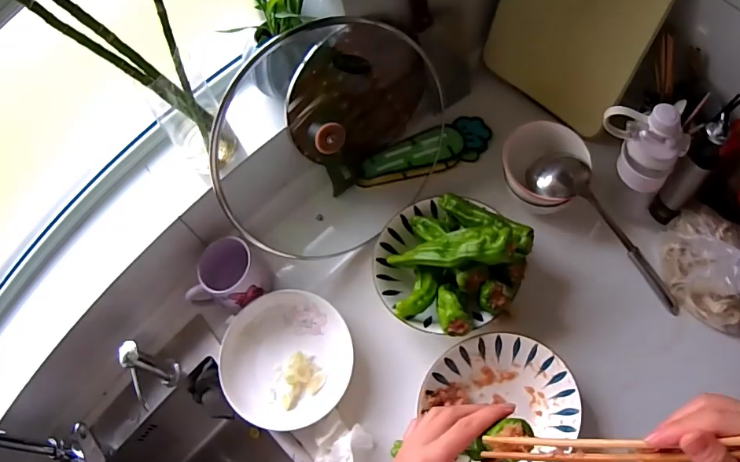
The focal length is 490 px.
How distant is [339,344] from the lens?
25.80 inches

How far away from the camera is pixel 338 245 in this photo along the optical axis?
1.045m

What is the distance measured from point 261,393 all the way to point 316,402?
8.6 centimetres

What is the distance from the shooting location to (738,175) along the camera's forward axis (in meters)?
0.549

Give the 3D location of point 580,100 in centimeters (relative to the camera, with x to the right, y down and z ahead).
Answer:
(34.2, -22.7, 73.6)

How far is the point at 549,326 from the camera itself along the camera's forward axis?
62.8 centimetres

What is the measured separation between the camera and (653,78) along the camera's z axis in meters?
0.625

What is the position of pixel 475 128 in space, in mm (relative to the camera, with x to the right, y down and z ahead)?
(176, -178, 807)

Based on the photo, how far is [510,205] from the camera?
73.2cm

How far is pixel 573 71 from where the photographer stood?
71.5 centimetres

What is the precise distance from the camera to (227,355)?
669 millimetres

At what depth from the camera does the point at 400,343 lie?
63.1 centimetres

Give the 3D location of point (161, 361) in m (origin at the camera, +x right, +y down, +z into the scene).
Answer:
(-0.355, 0.203, 0.736)
